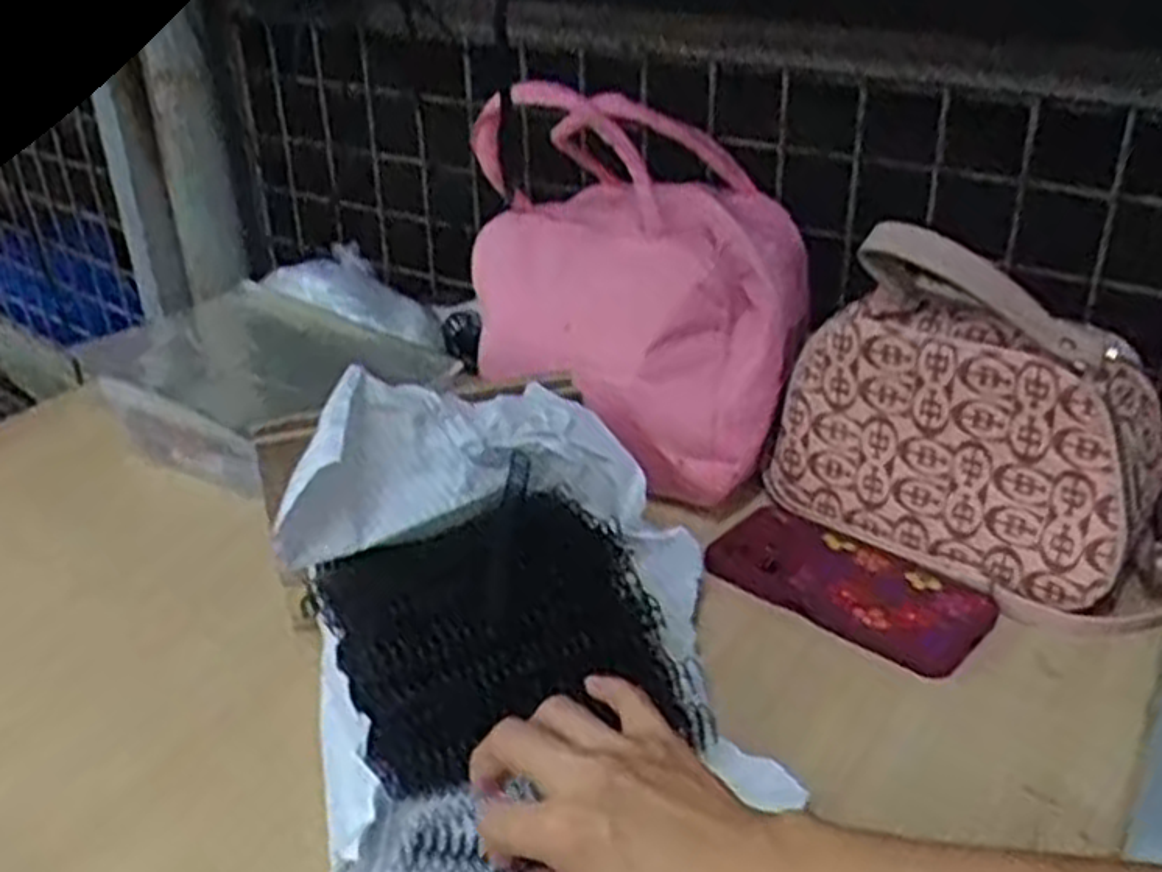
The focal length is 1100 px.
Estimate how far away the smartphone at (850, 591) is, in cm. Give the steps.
Opposite edges: (717, 537), (975, 647)
True size across the view ≈ 17.0 cm
Apparent size = √((975 - 717)² + (647 - 537)²) = 280 px
Depth = focal length × true size / apparent size = 1100 × 17.0 / 280 = 66.8 cm
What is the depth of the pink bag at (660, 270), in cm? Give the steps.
Opposite edges: (649, 107), (652, 493)
True size across the view ≈ 25.1 cm
Apparent size = √((652 - 649)² + (493 - 107)²) = 386 px
Depth = focal length × true size / apparent size = 1100 × 25.1 / 386 = 71.5 cm
